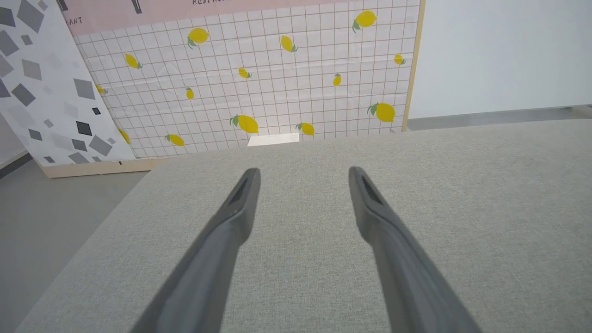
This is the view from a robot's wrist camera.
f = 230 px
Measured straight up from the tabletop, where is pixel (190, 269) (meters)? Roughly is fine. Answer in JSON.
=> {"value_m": 0.17}
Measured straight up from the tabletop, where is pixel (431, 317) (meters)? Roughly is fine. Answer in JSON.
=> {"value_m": 0.16}
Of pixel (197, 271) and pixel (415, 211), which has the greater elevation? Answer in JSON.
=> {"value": "pixel (197, 271)"}
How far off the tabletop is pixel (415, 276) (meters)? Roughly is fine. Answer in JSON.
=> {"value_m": 0.16}
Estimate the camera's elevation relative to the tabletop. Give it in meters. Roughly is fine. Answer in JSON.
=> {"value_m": 0.23}
